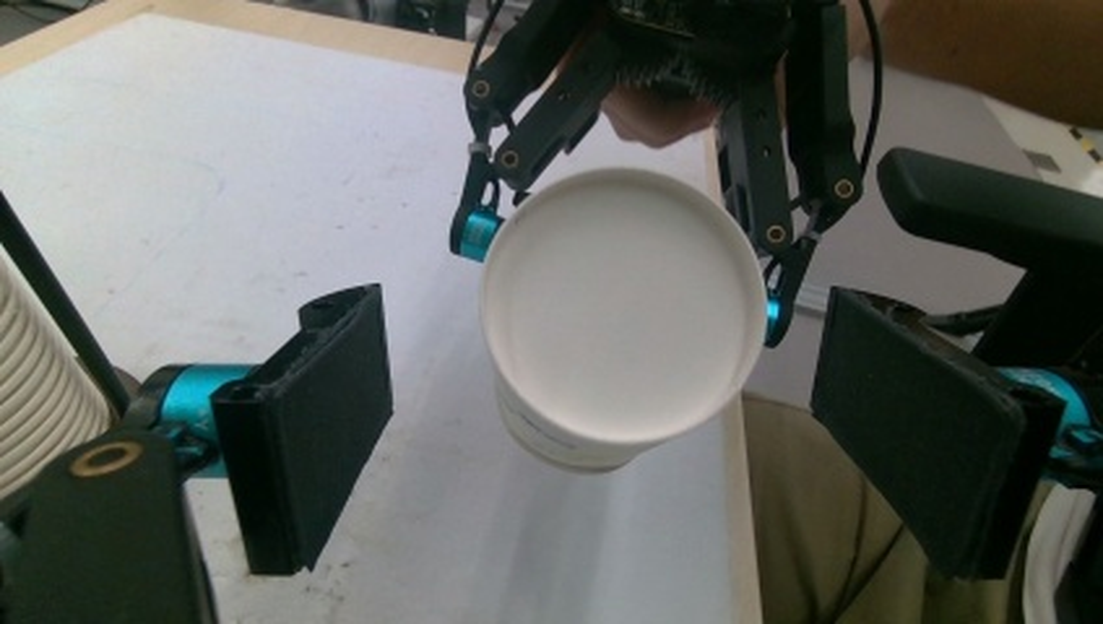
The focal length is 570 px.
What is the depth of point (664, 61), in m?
0.158
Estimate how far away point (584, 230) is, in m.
0.122
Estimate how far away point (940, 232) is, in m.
0.330
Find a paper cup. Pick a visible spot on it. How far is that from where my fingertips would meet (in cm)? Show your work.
Where the fingertips would meet: at (603, 343), depth ≈ 11.2 cm
Paper cup: at (625, 292), depth ≈ 12.1 cm
Ahead = object depth - fingertip depth = 12.1 - 11.2 = 0.9 cm
Right of the fingertips ≈ 0.6 cm
Down from the fingertips ≈ -1.0 cm
Distance = √(ahead² + right² + down²) = √(0.9² + 0.6² + (-1.0)²) = 1.5 cm
